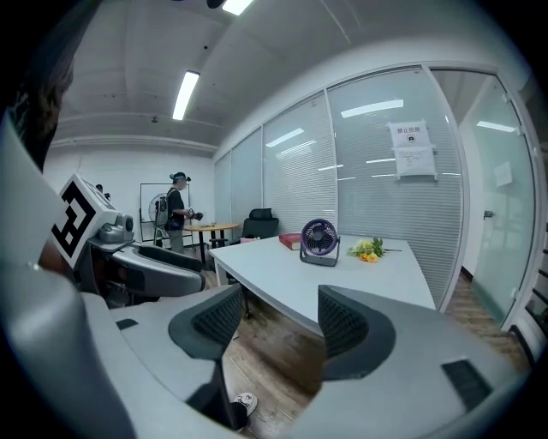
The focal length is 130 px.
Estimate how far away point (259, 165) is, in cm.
199.4
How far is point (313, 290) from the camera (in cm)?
35.8
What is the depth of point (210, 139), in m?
3.262
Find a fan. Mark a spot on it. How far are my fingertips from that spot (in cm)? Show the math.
Where the fingertips would meet: at (267, 284), depth ≈ 10.7 cm
Fan: at (318, 235), depth ≈ 53.4 cm
Forward = object depth − fingertip depth = 53.4 − 10.7 = 42.7 cm
Right of the fingertips ≈ 18.9 cm
Down from the fingertips ≈ -0.3 cm
Distance = √(forward² + right² + down²) = √(42.7² + 18.9² + (-0.3)²) = 46.7 cm
